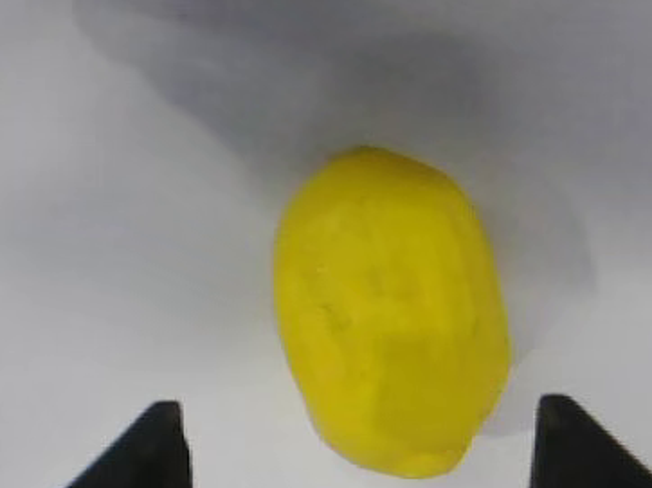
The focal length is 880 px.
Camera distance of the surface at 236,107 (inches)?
8.1in
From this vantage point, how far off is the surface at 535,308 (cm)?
21.1cm
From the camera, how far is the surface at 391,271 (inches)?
6.5in
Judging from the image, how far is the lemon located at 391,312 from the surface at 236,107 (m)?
0.068m
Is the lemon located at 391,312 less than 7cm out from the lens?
Nope
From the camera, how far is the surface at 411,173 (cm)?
18.0cm
